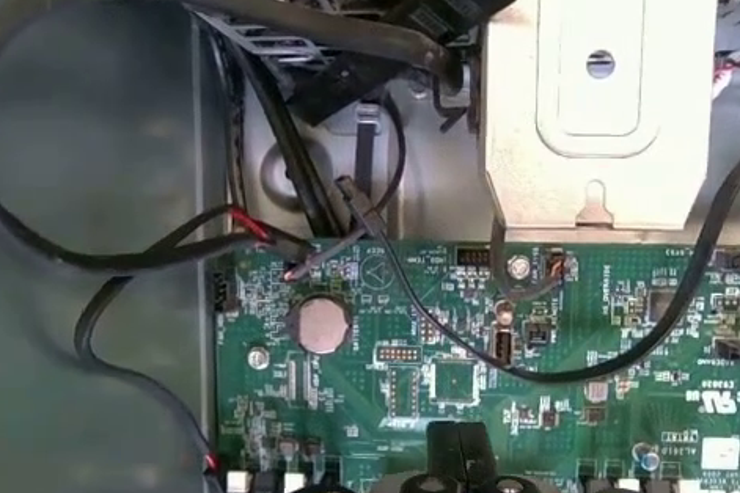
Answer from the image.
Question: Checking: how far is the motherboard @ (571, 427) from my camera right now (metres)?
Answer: I'd say 0.224 m.

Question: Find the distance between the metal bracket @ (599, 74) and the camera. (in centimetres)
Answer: It's 13.3 cm away.

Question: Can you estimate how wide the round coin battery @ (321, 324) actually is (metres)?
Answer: Somewhere near 0.023 m.

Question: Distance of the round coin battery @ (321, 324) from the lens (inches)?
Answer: 8.7 in, roughly.

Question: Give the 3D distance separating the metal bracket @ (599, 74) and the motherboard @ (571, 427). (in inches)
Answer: My estimate is 5.4 in.

